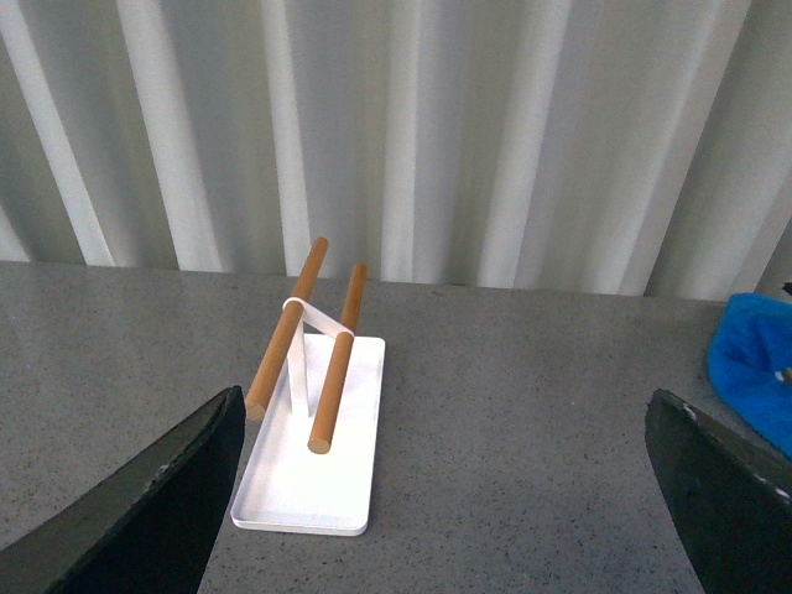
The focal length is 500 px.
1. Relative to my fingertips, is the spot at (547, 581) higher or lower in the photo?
lower
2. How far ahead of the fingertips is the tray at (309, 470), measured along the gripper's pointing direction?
22.0 cm
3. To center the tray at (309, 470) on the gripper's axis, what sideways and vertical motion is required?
left 8.3 cm, down 26.9 cm
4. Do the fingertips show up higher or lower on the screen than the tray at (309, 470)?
higher
